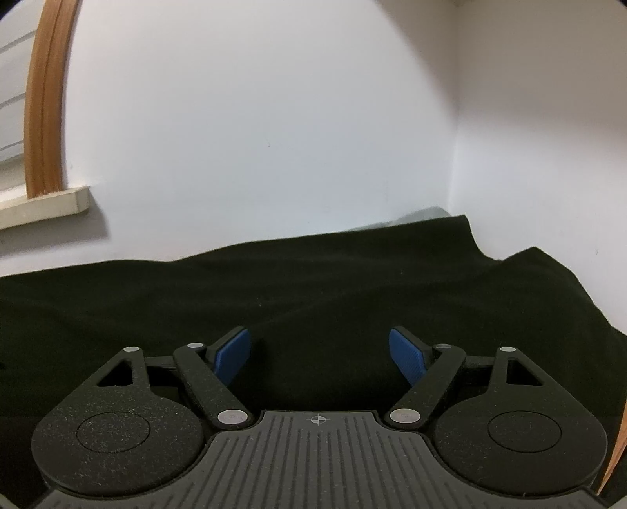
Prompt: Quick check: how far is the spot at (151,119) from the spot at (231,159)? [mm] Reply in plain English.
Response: Straight line: 121 mm.

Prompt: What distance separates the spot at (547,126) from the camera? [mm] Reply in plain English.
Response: 236 mm or so.

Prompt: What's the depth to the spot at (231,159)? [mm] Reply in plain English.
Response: Approximately 337 mm.

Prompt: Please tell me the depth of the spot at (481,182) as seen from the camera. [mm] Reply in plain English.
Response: 365 mm from the camera.

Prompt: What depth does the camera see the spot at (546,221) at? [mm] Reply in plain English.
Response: I'd say 271 mm.

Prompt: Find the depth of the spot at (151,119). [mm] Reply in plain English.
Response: About 286 mm.

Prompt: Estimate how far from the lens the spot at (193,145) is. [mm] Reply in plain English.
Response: Estimated at 316 mm.

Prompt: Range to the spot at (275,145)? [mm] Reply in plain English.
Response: It's roughly 347 mm from the lens.

